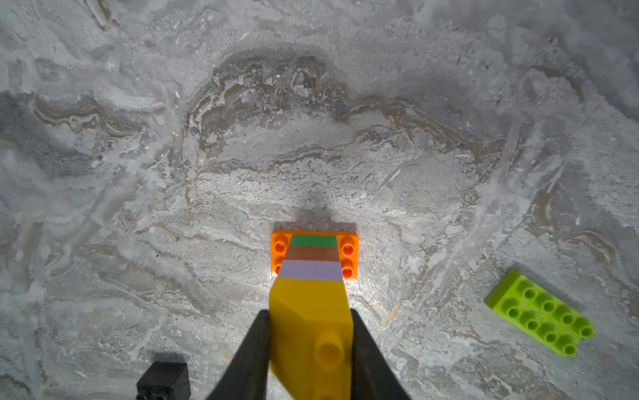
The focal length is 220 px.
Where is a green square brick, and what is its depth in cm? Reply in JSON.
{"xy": [518, 300], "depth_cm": 15.7}
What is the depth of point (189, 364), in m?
0.190
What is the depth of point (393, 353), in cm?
18.0
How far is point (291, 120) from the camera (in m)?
0.155
